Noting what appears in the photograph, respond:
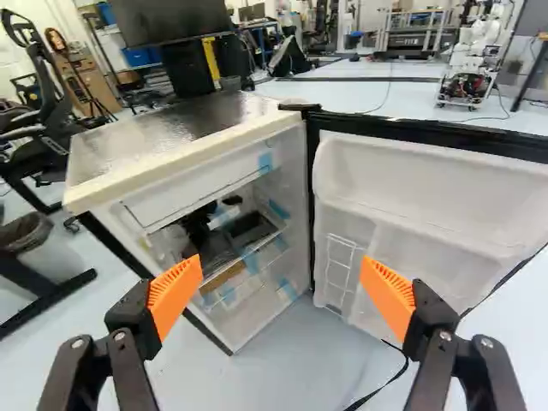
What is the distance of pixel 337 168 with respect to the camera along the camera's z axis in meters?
0.449

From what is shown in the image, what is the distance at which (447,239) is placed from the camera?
36.4 centimetres

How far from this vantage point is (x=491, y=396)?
76 mm

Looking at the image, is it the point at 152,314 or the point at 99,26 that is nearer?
the point at 152,314

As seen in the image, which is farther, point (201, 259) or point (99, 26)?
point (99, 26)

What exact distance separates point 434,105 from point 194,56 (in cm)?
357.3

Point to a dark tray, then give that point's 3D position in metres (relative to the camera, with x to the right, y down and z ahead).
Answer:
[248, 230], at (-0.130, 0.061, 0.780)

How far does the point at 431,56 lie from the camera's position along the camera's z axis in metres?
4.584

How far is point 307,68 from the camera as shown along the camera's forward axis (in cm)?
509.8

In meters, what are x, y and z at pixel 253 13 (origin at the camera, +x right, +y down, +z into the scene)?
(-0.811, -5.468, 5.389)

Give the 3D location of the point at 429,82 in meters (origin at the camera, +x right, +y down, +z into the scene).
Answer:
(2.527, -2.289, 3.453)

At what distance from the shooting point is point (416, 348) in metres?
0.111

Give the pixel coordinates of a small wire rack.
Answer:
(342, 266)

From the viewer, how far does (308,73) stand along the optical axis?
5.112 metres

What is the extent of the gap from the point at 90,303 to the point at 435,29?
7044 millimetres

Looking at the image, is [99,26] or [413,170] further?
[99,26]

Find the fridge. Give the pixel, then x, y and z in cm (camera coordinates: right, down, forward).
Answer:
(185, 124), at (-21.3, -19.7, 44.2)

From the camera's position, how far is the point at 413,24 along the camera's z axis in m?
4.992

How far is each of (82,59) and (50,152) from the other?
3582 mm

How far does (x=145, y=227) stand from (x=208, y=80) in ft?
12.999
